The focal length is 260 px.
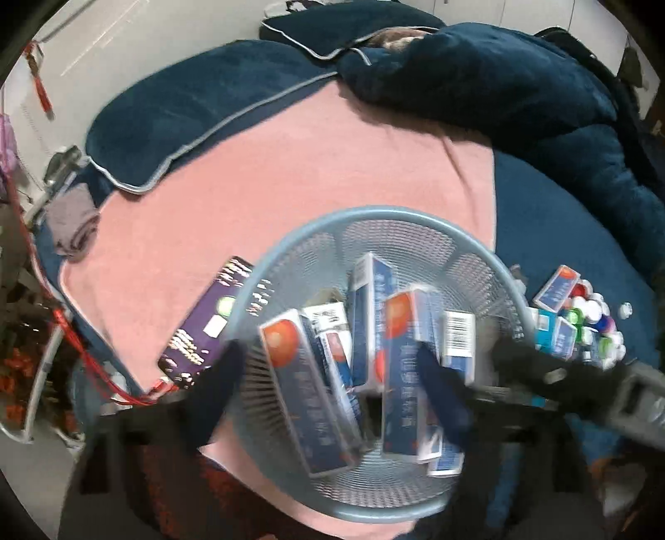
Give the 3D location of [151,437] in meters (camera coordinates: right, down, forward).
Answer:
(-0.059, 0.053, 0.056)

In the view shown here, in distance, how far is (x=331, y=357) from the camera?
0.180 m

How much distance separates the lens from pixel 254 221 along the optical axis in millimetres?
307

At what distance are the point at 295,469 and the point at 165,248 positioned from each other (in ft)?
0.927

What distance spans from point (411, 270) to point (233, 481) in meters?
0.294

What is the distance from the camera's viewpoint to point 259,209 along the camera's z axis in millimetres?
317

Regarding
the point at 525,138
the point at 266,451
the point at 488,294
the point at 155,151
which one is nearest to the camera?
the point at 266,451

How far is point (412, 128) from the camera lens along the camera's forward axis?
1.481 feet

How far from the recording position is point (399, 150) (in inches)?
16.13

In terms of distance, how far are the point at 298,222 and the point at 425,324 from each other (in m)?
0.205

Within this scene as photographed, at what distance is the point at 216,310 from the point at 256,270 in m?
0.096

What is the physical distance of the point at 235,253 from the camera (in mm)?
283

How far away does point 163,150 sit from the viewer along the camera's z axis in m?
0.311

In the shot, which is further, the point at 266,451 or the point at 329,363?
the point at 329,363

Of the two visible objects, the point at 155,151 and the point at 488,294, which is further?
the point at 155,151

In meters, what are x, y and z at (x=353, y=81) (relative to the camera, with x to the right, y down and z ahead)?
(0.048, -0.430, 0.444)

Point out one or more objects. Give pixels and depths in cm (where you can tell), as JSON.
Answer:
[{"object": "light blue mesh basket", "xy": [374, 213]}, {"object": "purple box", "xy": [207, 328], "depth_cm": 23.8}]

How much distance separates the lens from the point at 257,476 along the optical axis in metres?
0.191
